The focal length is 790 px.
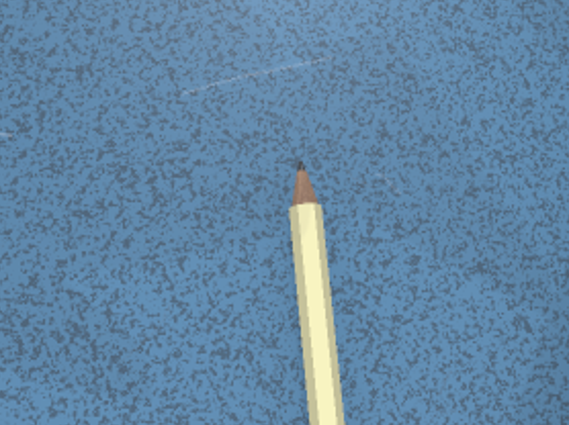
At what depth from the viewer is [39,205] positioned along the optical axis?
20.9cm

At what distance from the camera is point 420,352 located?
0.202m

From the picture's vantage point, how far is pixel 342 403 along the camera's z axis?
20.0cm

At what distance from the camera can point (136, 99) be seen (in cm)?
21.5

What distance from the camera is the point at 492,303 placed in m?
0.205

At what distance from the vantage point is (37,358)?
20.2 cm
